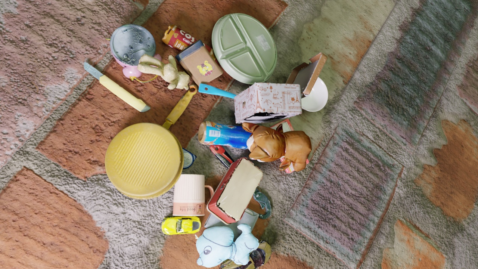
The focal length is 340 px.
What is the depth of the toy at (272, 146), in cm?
95.1
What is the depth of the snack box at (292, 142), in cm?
105.3
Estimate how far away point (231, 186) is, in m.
0.882
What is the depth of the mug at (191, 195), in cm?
91.6
